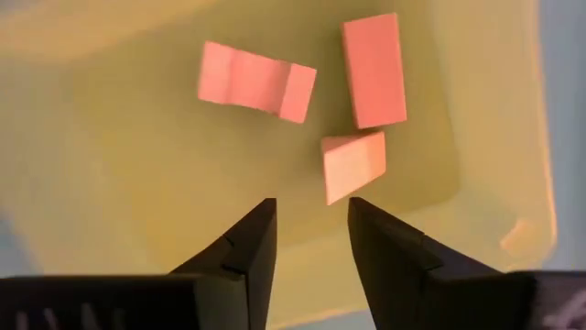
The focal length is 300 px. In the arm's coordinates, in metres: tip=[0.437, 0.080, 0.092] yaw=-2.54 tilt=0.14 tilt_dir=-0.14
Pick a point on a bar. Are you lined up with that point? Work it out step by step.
Bar: pixel (374, 70)
Going straight down, the gripper lands at: (322, 169)
Offset right in the image ≈ 0.028 m
Offset up in the image ≈ 0.053 m
Image right, in the arm's axes = (cos(yaw), sin(yaw)) = (cos(-2.54), sin(-2.54)) = (-0.824, -0.566)
Image up, in the arm's axes = (-sin(yaw), cos(yaw)) = (0.566, -0.824)
Move = offset right * image right + offset up * image up = 0.028 * (-0.824, -0.566) + 0.053 * (0.566, -0.824) = (0.007, -0.060) m
New position = tip + move = (0.437, 0.080) + (0.007, -0.060) = (0.444, 0.020) m
Length of the move = sqrt(0.007^2 + (-0.060)^2) = 0.060 m
Lined up (within 0.02 m)? 0.060 >= 0.02, so no
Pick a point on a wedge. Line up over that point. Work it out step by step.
Wedge: pixel (353, 165)
Going straight down, the gripper lands at: (322, 169)
Offset right in the image ≈ 0.019 m
Offset up in the image ≈ -0.001 m
Image right, in the arm's axes = (cos(yaw), sin(yaw)) = (cos(-2.54), sin(-2.54)) = (-0.824, -0.566)
Image up, in the arm's axes = (-sin(yaw), cos(yaw)) = (0.566, -0.824)
Move = offset right * image right + offset up * image up = 0.019 * (-0.824, -0.566) + (-0.001) * (0.566, -0.824) = (-0.016, -0.010) m
New position = tip + move = (0.437, 0.080) + (-0.016, -0.010) = (0.421, 0.070) m
Length of the move = sqrt((-0.016)^2 + (-0.010)^2) = 0.019 m
Lined up to begin with (within 0.02 m)? 0.019 < 0.02, so yes
